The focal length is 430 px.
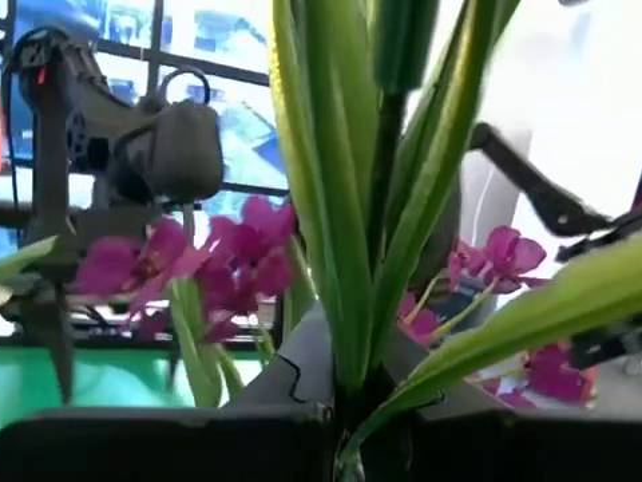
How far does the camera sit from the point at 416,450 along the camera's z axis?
59 millimetres

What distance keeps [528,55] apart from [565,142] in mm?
607

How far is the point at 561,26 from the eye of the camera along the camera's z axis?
2745 mm

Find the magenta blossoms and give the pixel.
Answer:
(234,255)

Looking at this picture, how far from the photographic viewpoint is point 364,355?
78mm

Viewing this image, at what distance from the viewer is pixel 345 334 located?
7.8 centimetres

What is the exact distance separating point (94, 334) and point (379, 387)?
0.69 m

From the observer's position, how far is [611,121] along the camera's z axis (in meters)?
2.65

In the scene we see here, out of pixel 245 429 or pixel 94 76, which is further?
pixel 94 76

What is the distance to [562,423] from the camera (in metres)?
0.04

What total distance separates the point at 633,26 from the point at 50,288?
330.4 cm

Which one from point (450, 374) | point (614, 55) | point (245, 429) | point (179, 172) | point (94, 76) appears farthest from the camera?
point (614, 55)

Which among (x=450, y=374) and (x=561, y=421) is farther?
(x=450, y=374)

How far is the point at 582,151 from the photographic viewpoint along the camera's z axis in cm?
271.6

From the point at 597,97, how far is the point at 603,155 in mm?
360

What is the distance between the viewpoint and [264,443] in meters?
0.04

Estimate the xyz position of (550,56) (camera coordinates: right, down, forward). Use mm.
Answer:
(1439, -1156, 2770)

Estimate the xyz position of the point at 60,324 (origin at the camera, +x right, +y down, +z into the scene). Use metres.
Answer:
(-0.199, 0.064, 0.321)
